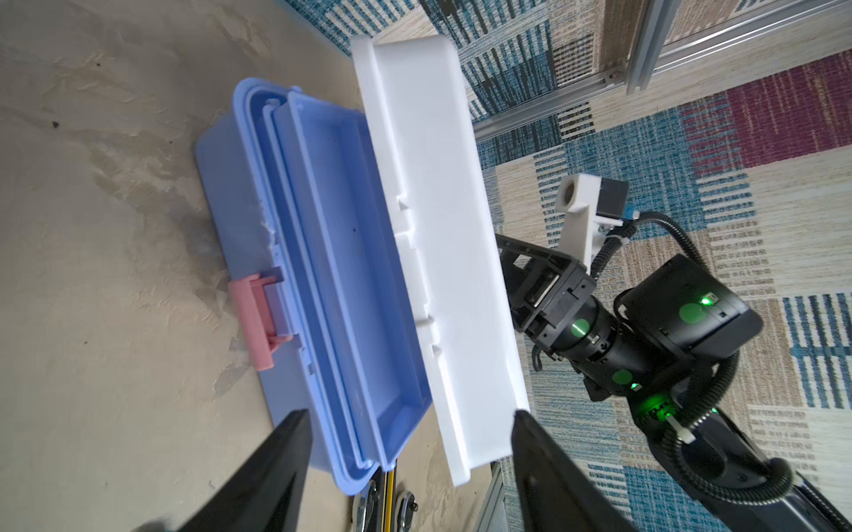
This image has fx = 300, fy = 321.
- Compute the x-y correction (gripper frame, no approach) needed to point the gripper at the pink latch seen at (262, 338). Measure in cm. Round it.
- It's 8 cm to the left and 3 cm down in the gripper's frame.
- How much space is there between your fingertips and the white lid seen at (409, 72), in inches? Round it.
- It's 6 in.
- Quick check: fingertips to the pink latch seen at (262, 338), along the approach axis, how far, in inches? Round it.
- About 3 in along the axis.
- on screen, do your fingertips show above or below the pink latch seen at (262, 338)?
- The fingertips appear below the pink latch seen at (262, 338) in the 2D image.
